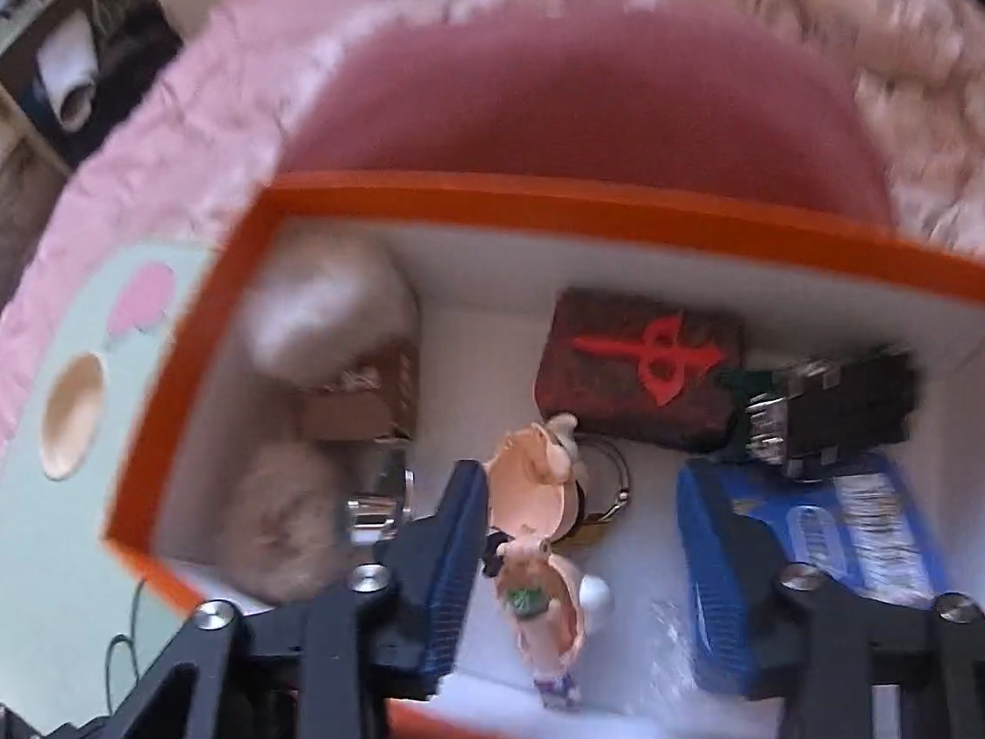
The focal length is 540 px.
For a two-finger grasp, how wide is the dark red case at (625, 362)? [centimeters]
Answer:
Probably around 5.1 cm.
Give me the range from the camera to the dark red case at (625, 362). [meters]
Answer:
Roughly 0.152 m from the viewpoint.
